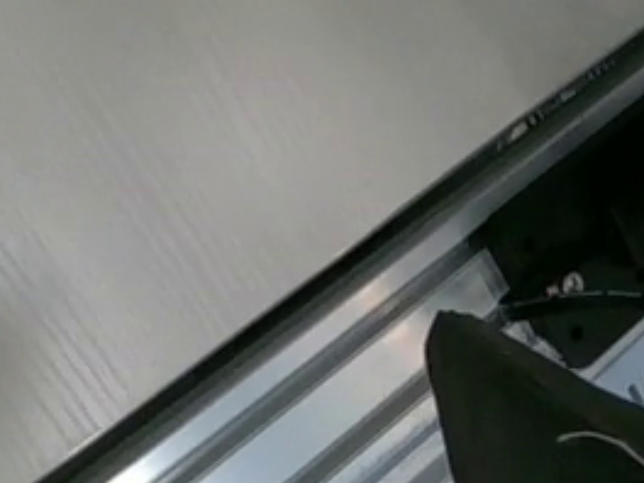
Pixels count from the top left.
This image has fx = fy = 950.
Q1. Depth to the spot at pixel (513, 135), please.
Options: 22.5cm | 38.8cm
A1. 38.8cm

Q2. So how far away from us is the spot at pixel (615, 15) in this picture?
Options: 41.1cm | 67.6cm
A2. 41.1cm

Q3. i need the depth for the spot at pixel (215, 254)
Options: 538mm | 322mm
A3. 322mm

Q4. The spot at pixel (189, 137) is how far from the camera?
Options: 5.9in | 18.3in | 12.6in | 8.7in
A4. 12.6in

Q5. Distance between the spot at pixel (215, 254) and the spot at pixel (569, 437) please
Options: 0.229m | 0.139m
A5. 0.229m

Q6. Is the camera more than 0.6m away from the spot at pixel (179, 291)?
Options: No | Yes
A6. No

